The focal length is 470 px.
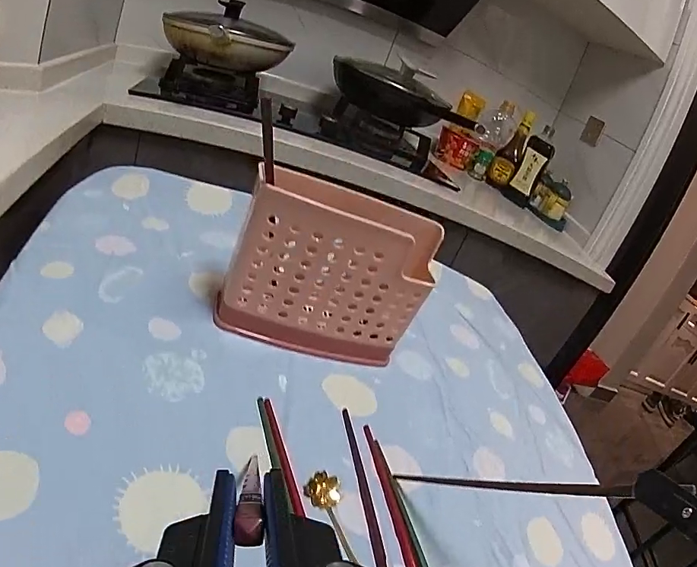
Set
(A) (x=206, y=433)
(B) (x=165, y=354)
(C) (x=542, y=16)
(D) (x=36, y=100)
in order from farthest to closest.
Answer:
(C) (x=542, y=16)
(D) (x=36, y=100)
(B) (x=165, y=354)
(A) (x=206, y=433)

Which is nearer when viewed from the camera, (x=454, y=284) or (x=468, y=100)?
(x=454, y=284)

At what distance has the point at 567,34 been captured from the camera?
137.4 cm

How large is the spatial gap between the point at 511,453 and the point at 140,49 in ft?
4.49

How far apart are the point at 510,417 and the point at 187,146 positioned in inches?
27.64

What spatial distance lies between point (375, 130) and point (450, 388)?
0.83 meters

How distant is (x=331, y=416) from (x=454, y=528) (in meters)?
0.14

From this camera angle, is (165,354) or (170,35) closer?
(165,354)

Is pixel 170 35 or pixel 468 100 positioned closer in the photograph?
pixel 170 35

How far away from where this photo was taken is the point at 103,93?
769mm

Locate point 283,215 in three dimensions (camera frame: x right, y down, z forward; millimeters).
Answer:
(-50, -55, 371)

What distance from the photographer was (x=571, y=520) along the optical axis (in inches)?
16.05

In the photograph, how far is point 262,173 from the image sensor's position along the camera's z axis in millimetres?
364

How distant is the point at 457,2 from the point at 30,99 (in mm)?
1099

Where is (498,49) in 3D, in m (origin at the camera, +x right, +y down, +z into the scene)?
(0.536, -0.788, 1.382)

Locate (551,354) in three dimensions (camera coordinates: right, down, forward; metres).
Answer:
(0.629, 0.188, 1.328)

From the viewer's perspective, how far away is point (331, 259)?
1.306ft

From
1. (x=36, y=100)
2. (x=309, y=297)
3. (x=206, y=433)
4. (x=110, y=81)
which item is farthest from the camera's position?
(x=110, y=81)

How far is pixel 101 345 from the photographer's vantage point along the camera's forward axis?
0.33 metres

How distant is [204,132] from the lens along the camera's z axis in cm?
80.1

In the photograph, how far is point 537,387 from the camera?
60.1 centimetres

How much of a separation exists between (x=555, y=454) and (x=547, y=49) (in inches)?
56.96

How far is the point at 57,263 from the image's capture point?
1.272 feet
